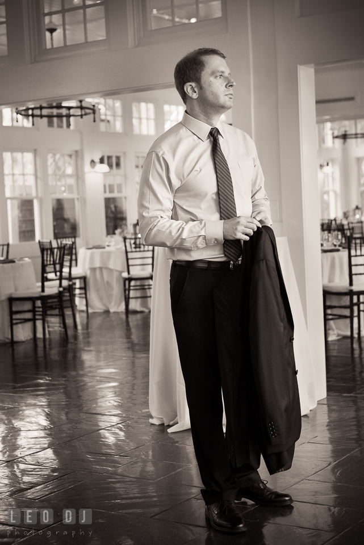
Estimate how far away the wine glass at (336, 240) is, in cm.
766.4
